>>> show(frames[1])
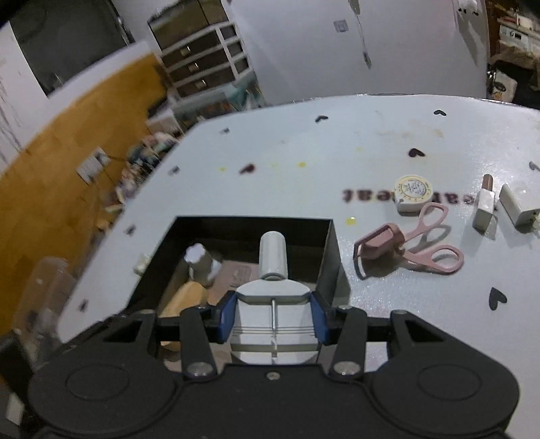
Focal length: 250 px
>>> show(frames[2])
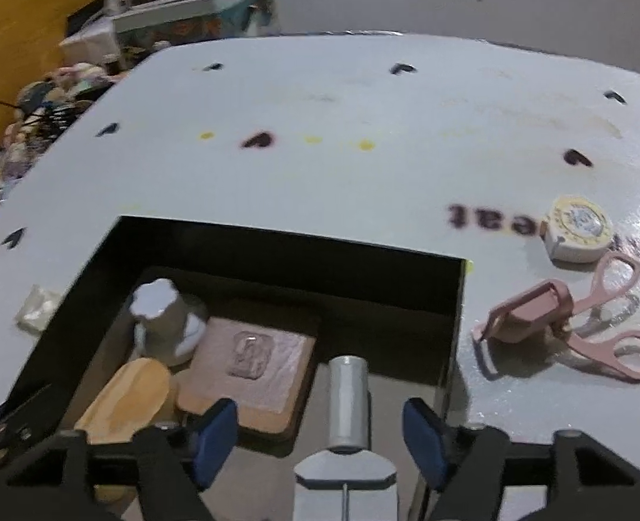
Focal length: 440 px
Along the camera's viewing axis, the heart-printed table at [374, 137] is 37.0 centimetres out.
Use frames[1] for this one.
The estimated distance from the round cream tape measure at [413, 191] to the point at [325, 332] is 24.4 centimetres.
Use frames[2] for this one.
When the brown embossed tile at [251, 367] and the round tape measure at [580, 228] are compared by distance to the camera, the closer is the brown embossed tile.
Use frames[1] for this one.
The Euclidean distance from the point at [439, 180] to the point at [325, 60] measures 93.4 centimetres.
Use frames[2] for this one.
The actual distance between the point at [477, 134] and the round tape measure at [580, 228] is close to 14.3 centimetres.
